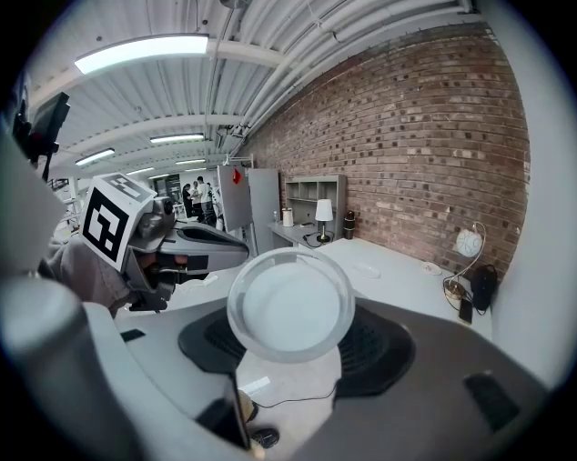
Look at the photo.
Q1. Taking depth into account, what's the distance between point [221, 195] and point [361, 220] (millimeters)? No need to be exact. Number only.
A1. 1534

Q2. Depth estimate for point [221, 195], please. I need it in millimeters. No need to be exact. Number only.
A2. 1522

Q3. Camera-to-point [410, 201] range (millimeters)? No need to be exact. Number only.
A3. 751

